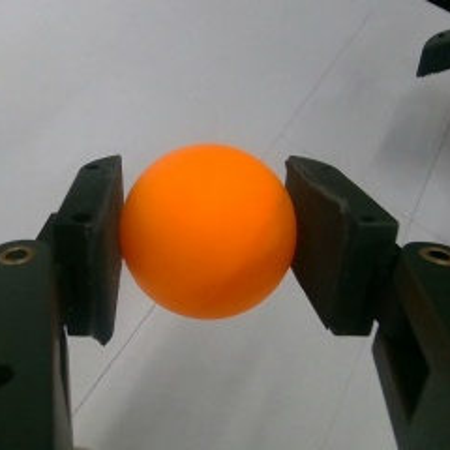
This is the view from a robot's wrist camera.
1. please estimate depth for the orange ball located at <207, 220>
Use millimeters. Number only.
86
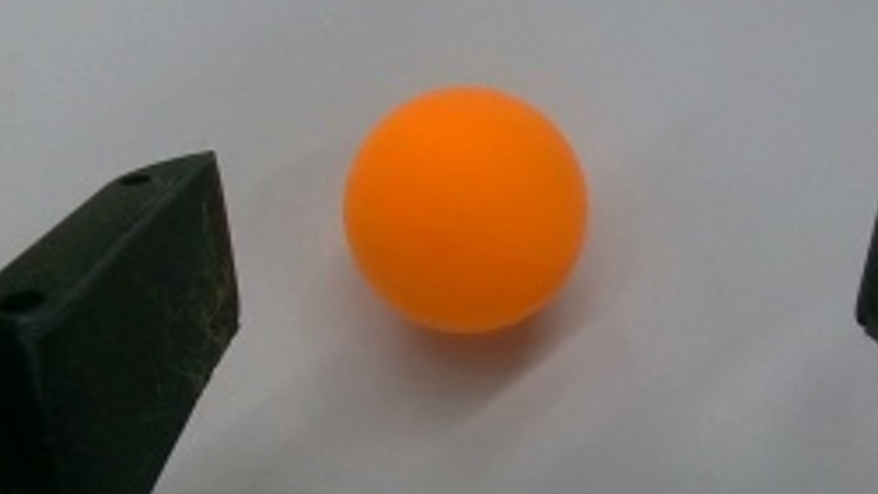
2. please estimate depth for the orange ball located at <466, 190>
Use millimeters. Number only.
111
